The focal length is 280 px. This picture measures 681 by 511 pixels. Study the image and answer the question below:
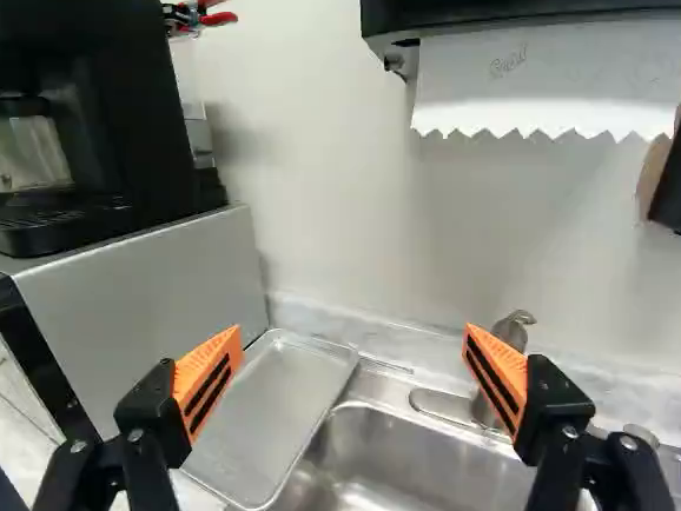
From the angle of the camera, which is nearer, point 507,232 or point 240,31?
point 507,232

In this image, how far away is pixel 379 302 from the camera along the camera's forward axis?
59.5cm

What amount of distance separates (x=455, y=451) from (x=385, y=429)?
11.8 cm

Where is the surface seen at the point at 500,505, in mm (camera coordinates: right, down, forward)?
(260, 407, 422)

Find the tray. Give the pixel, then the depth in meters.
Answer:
(275, 411), 0.490 meters

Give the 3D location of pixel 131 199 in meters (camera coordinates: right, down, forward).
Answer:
(-0.283, -0.075, 0.392)

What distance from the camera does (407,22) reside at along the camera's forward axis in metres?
0.23

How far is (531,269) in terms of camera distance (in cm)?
45.2

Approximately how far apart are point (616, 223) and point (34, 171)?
85.5 centimetres

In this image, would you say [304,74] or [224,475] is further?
[304,74]

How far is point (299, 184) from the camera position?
57.5 cm

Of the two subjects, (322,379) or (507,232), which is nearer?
(507,232)

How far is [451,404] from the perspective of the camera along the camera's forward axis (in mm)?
483

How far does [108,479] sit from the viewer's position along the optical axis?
0.340 ft

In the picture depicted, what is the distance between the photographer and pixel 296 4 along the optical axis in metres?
0.46

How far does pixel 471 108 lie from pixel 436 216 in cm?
25.2

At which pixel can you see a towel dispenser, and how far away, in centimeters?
(540,10), 19.6 centimeters

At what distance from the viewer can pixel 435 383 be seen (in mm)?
536

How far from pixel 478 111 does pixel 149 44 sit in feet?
1.42
